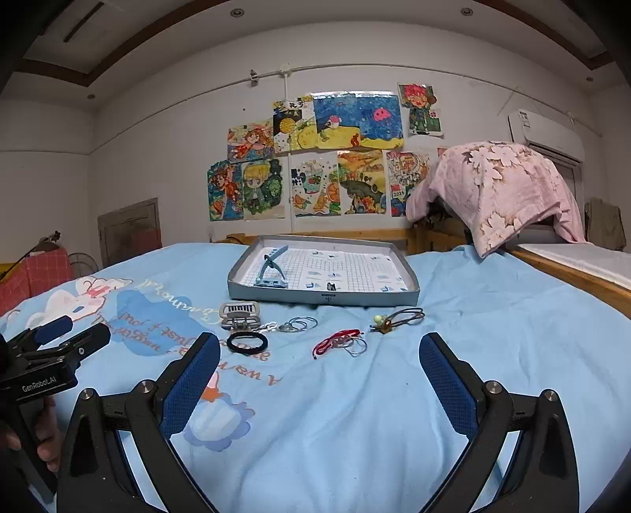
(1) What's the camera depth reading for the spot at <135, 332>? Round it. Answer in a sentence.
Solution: The spot at <135, 332> appears at a camera distance of 27 cm.
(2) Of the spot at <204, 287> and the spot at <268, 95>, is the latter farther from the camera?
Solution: yes
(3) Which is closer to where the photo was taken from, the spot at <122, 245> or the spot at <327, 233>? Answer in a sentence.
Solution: Between the spot at <327, 233> and the spot at <122, 245>, the nearer to the camera turns out to be the spot at <327, 233>.
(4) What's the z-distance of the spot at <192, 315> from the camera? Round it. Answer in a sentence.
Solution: Seen from the camera, the spot at <192, 315> lies at a depth of 35 cm.
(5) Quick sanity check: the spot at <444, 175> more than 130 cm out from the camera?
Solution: no
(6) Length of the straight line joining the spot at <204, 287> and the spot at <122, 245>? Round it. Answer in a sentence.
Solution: The distance separating the spot at <204, 287> and the spot at <122, 245> is roughly 190 cm.
